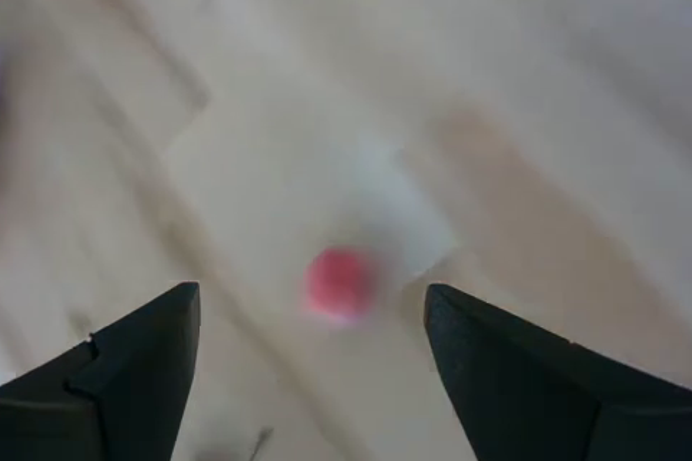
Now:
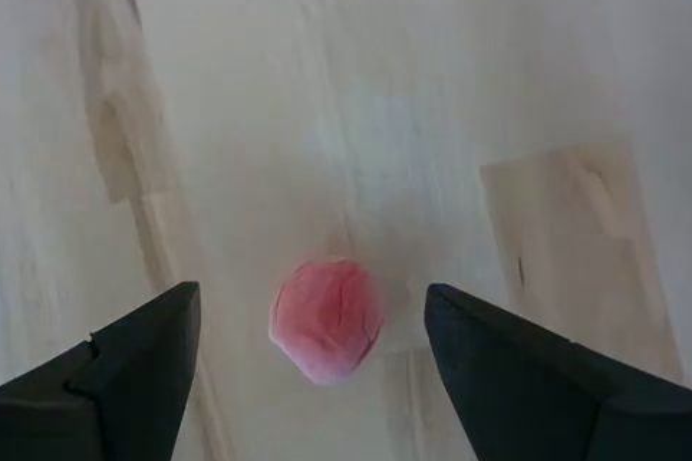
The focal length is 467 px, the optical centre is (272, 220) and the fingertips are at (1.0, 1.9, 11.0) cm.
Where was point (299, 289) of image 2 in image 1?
[314, 271]
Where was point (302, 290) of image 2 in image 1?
[316, 271]
